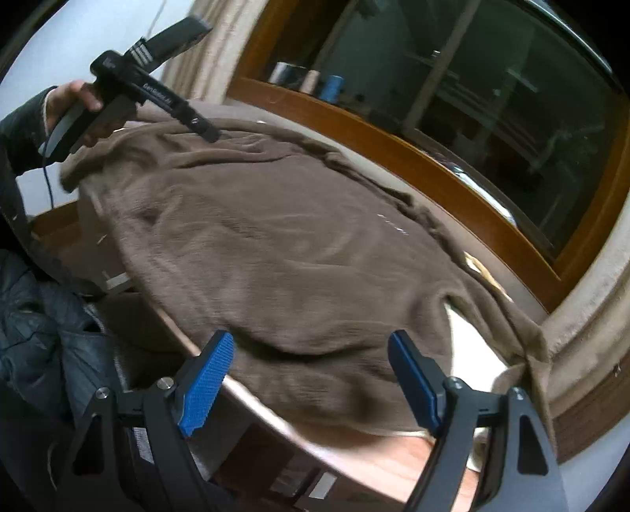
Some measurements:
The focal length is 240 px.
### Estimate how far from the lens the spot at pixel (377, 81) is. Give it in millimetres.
696 millimetres

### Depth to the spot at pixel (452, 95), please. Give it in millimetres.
568 millimetres

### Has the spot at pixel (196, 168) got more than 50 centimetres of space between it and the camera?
no

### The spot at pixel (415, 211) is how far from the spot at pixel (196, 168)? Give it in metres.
0.455 metres

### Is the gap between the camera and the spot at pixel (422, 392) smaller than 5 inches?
yes

